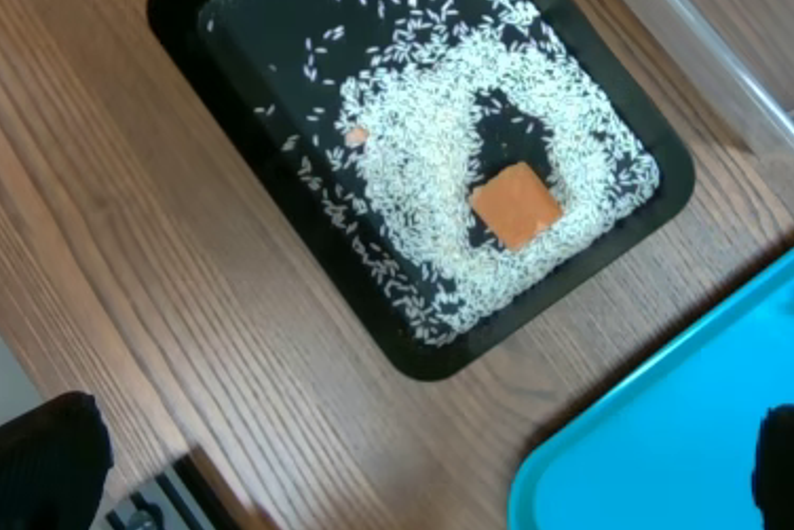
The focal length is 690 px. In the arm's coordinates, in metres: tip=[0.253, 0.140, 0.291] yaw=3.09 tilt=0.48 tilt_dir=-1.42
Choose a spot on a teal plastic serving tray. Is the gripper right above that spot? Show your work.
Teal plastic serving tray: at (630, 493)
Where the gripper would land: (484, 257)
Offset right in the image ≈ 0.083 m
Offset up in the image ≈ -0.130 m
Image right, in the arm's axes = (cos(yaw), sin(yaw)) = (cos(3.09), sin(3.09)) = (-0.999, 0.052)
Image up, in the arm's axes = (-sin(yaw), cos(yaw)) = (-0.052, -0.999)
Move = offset right × image right + offset up × image up = 0.083 × (-0.999, 0.052) + (-0.130) × (-0.052, -0.999) = (-0.076, 0.134) m
Goal = tip + move = (0.253, 0.140) + (-0.076, 0.134) = (0.177, 0.274) m
Length of the move = √((-0.076)² + 0.134²) = 0.154 m
Lined up (within 0.02 m)? 0.154 ≥ 0.02, so no
